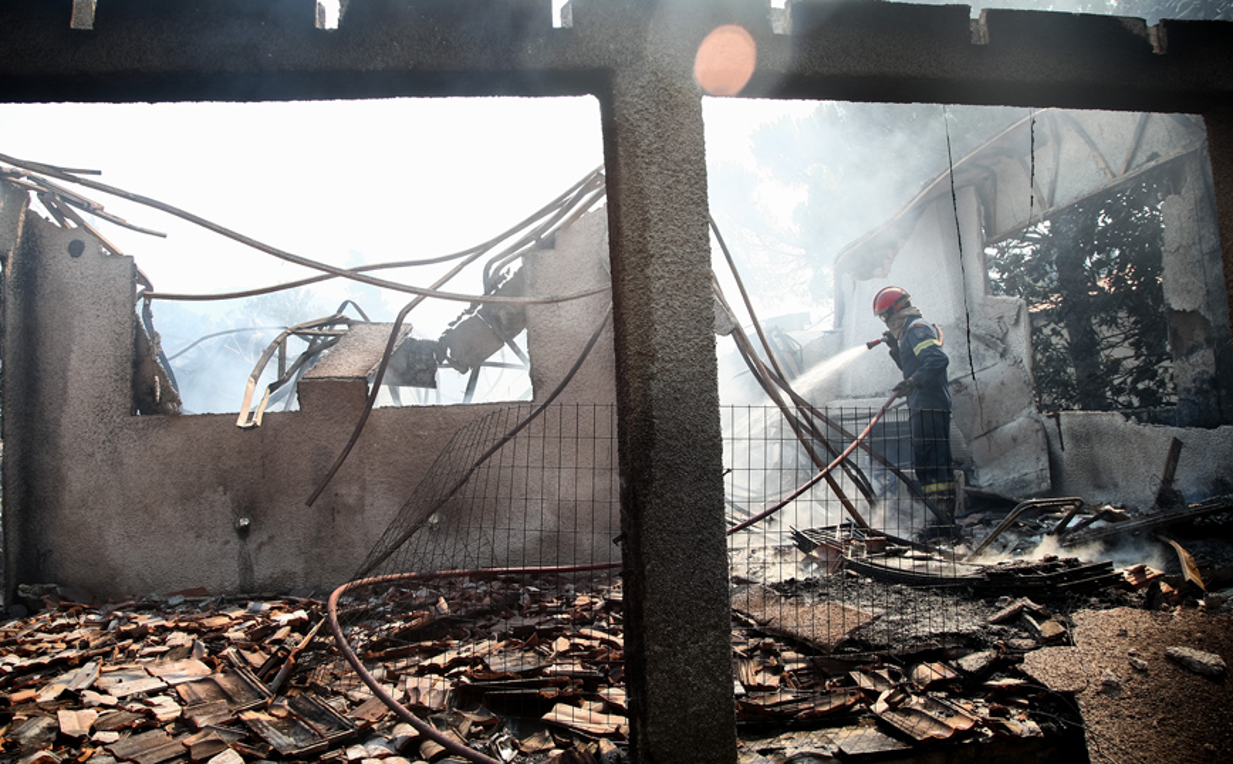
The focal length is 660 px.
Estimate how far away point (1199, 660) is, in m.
3.27
